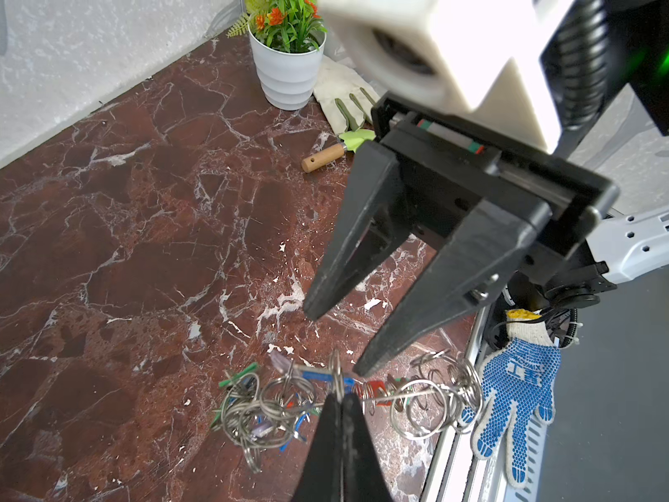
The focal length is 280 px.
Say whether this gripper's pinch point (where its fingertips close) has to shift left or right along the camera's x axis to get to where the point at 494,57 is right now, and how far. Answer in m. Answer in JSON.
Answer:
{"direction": "right", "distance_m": 0.029}

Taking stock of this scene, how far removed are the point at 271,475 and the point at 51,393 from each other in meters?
0.260

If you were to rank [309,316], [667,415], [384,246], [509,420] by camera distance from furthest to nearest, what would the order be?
[667,415]
[509,420]
[384,246]
[309,316]

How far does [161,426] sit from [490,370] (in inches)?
16.71

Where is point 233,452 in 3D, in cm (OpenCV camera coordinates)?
(-11.5, 21.3, 32.5)

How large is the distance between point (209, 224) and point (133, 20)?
1.281 ft

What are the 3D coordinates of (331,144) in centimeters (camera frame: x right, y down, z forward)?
(-0.5, -18.9, 53.9)

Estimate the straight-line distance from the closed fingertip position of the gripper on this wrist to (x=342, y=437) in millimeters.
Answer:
22

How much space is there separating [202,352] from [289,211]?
0.746ft

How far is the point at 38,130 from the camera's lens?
46.2 centimetres

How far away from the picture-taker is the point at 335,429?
76 mm

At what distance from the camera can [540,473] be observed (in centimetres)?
35.7

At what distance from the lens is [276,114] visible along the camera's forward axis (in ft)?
1.805

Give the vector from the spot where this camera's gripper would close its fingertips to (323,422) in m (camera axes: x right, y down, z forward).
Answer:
(-0.005, -0.006, -0.015)

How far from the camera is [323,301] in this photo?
0.133 meters

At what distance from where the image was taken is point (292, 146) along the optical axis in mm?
523

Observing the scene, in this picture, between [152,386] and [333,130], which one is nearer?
[152,386]

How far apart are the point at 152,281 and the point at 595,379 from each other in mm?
662

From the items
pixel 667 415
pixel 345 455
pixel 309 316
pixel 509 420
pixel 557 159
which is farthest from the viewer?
pixel 667 415

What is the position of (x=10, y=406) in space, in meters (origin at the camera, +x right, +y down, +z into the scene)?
(-0.348, 0.156, 0.314)

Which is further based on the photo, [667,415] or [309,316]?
[667,415]

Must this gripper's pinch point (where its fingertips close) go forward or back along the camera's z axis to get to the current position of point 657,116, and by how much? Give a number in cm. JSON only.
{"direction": "forward", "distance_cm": 3.7}

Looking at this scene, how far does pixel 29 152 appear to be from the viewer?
439 millimetres

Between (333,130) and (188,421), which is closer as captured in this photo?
(188,421)

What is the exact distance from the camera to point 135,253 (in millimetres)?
400

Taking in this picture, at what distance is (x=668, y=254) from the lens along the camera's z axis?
0.916 feet

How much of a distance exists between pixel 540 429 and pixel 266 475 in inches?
14.27
